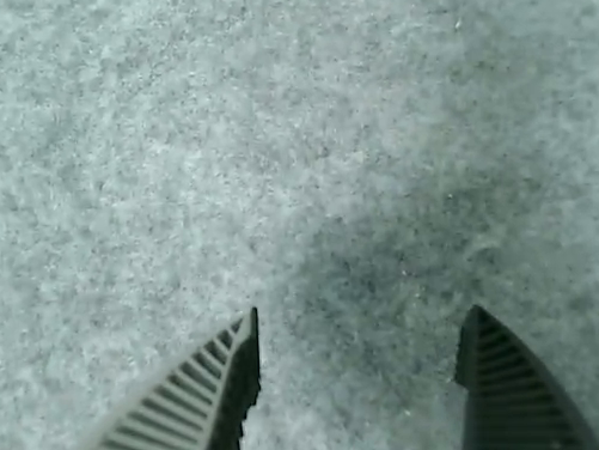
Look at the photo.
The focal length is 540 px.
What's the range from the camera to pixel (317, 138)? approximately 141 millimetres
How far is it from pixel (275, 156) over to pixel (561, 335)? approximately 85 millimetres
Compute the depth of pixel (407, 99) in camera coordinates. approximately 138 millimetres
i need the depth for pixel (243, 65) approximately 142 millimetres
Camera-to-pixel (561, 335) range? approximately 136 millimetres
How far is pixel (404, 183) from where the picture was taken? approximately 139 millimetres
